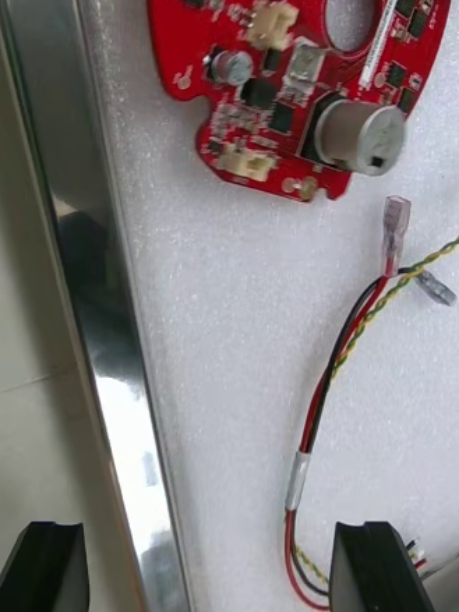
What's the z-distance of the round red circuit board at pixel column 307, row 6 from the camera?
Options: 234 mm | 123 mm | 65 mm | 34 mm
123 mm
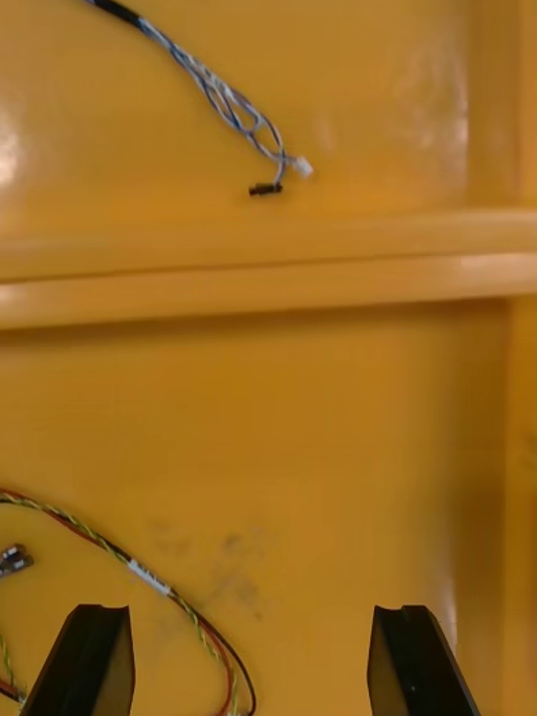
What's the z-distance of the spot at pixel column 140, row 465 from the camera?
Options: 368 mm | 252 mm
252 mm
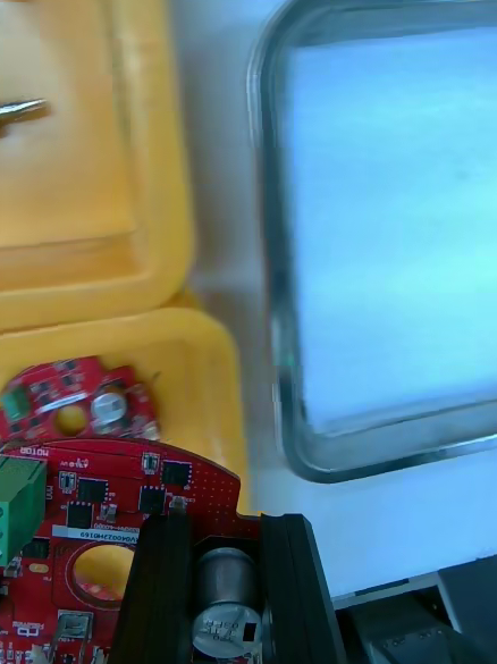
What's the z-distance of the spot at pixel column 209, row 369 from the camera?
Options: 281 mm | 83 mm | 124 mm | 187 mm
187 mm
